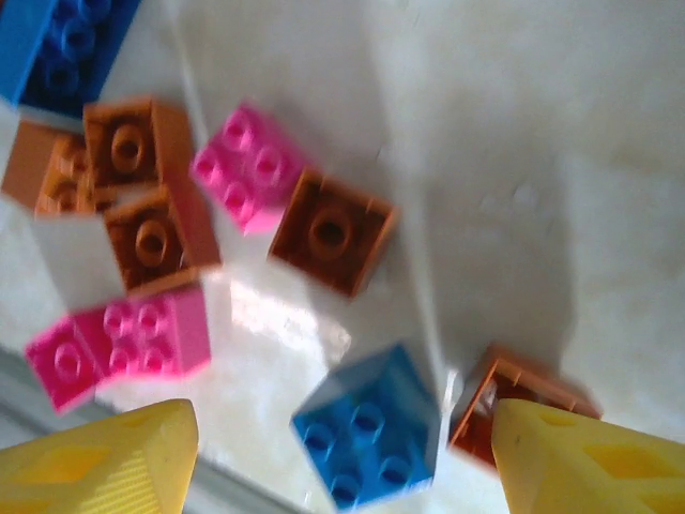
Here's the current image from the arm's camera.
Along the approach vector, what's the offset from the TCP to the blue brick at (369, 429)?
1.4 centimeters

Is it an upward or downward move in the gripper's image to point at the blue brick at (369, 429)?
down

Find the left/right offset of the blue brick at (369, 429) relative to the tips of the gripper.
right: 0.7 centimeters

